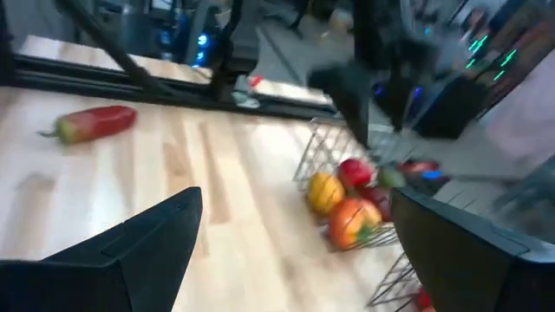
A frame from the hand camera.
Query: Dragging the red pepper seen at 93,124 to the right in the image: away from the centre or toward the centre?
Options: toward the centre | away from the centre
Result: toward the centre
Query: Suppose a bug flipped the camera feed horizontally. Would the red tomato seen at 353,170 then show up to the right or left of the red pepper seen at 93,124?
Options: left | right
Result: left
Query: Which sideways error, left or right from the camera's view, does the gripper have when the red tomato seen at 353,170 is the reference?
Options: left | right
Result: left
